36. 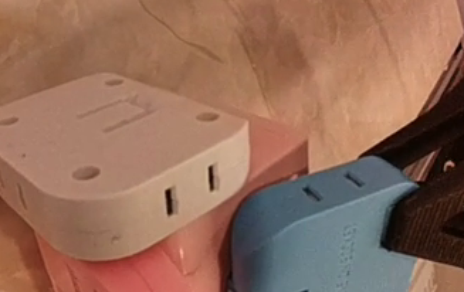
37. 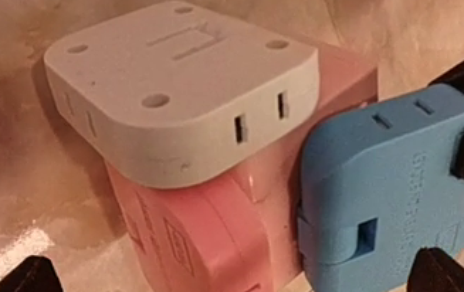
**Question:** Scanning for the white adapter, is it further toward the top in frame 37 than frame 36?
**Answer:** yes

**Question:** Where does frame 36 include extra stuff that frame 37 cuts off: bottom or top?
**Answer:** top

